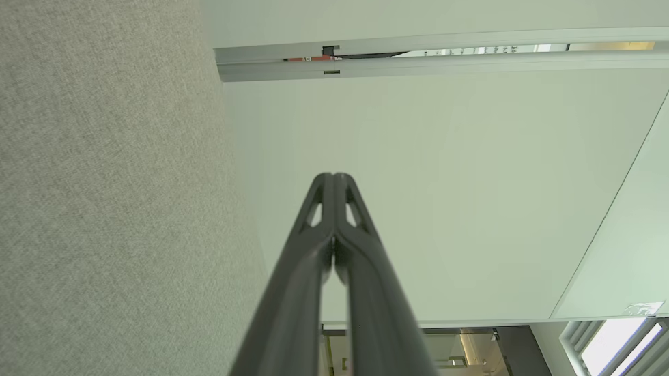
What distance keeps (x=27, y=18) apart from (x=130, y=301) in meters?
0.170

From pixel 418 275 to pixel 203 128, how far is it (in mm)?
947

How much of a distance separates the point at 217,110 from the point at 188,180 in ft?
0.349

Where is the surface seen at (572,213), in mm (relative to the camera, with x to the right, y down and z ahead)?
(659, 71, 934)

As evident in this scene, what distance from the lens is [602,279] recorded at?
1078 mm

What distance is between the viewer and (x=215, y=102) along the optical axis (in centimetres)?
35.1

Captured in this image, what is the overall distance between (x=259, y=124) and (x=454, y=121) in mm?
457

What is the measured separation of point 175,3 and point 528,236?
1052 millimetres

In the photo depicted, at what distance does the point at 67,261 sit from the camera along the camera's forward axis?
16.5cm

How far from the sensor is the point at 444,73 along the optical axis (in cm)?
69.7

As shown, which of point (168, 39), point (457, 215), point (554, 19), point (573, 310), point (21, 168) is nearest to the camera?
point (21, 168)

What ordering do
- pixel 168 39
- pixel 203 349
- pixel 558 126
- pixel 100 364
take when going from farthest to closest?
pixel 558 126 > pixel 203 349 > pixel 168 39 > pixel 100 364

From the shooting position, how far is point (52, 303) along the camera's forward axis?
6.18 inches

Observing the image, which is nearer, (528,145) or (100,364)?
(100,364)

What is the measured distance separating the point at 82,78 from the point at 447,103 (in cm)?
70.3

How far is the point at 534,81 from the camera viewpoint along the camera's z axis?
27.80 inches

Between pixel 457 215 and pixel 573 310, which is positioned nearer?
pixel 457 215

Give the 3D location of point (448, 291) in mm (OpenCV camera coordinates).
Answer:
(385, 346, 1151)

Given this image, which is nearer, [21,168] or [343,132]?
[21,168]

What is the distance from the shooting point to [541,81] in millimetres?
706

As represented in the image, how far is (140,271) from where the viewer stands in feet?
0.727

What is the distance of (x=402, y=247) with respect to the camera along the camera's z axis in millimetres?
1027

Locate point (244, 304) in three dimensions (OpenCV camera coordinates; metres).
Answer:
(-0.116, 0.150, 0.438)
